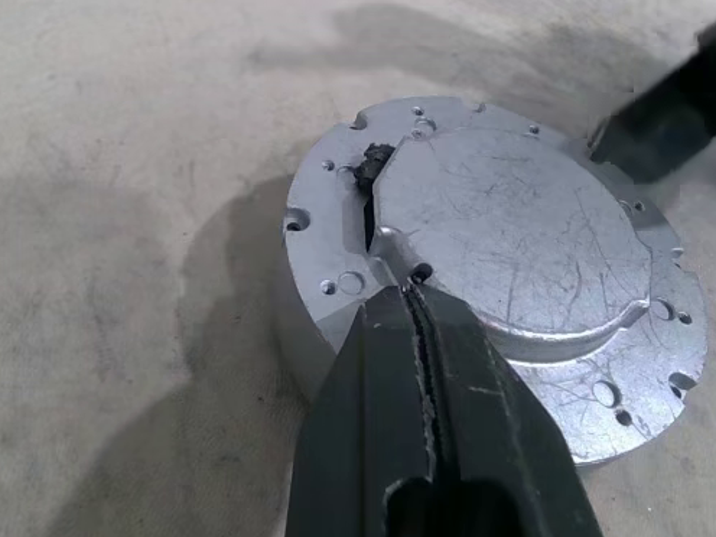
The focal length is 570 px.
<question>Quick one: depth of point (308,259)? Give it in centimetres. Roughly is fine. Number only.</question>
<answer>11</answer>
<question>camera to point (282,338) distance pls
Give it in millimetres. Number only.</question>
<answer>121</answer>
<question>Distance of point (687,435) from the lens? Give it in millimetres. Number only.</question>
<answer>134</answer>
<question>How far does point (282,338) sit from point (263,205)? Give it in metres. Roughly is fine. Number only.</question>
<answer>0.04</answer>
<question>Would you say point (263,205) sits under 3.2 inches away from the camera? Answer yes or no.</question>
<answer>No.</answer>
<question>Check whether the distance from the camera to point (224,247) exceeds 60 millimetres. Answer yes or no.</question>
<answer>Yes.</answer>
